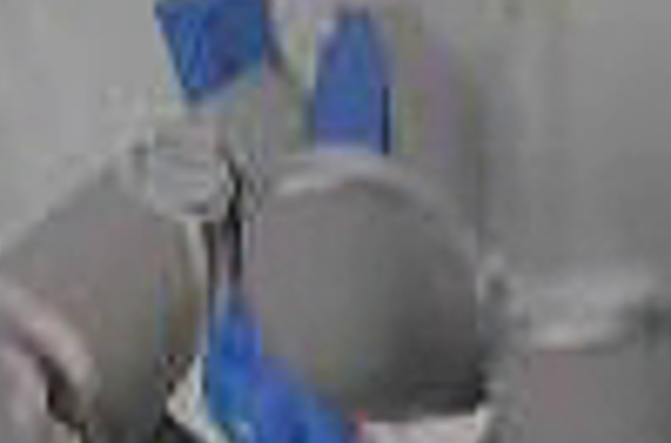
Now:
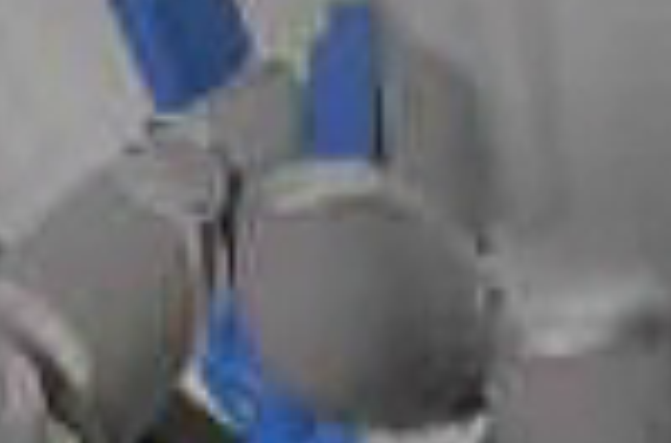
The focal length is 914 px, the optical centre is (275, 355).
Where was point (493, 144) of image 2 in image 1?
[507, 177]
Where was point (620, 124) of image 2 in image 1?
[625, 168]
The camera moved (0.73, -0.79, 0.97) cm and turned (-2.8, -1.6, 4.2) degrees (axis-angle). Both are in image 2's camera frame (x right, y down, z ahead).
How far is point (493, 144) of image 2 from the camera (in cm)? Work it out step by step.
In image 1: (507, 177)
Lens distortion: too large to triangulate
Depth ≈ 13.4 cm
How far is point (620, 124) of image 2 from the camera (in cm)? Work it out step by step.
In image 1: (625, 168)
Lens distortion: too large to triangulate
Depth ≈ 12.7 cm
